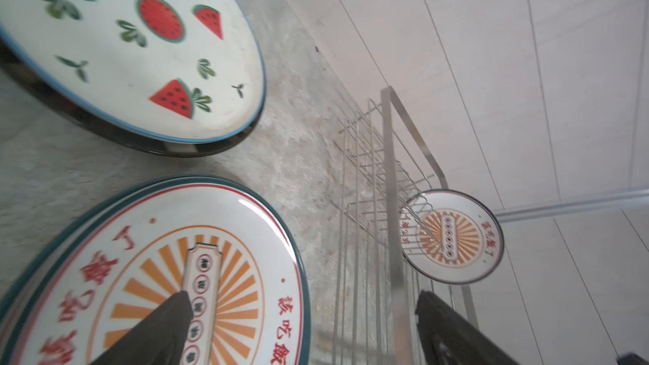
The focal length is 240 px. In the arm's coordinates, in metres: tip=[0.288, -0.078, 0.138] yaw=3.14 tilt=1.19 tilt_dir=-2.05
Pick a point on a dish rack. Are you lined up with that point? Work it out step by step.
Dish rack: at (378, 286)
Going straight down, the gripper lands at: (160, 309)
Error right in the picture ≈ 0.331 m
Error up in the picture ≈ 0.029 m
Picture right, in the arm's axes = (cos(yaw), sin(yaw)) = (cos(3.14), sin(3.14)) = (-1.000, 0.002)
Picture up, in the arm's axes = (-sin(yaw), cos(yaw)) = (-0.002, -1.000)
Move = error right × picture right + error up × picture up = 0.331 × (-1.000, 0.002) + 0.029 × (-0.002, -1.000) = (-0.331, -0.028) m
Goal = tip + move = (0.288, -0.078) + (-0.331, -0.028) = (-0.043, -0.106) m
Distance to move = √((-0.331)² + (-0.028)²) = 0.332 m
Lined up (within 0.02 m)? 0.332 ≥ 0.02, so no
